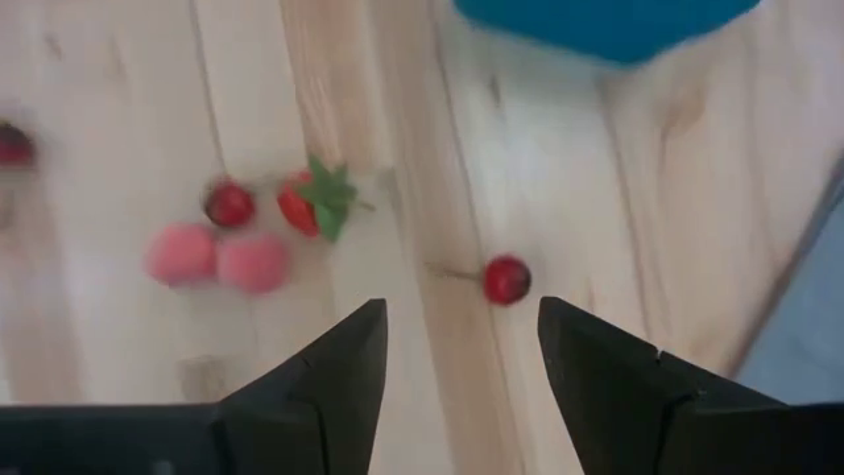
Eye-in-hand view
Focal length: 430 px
What's the straight-line gap from fingertip to the stemmed cherry near (508,280), in m?
0.10

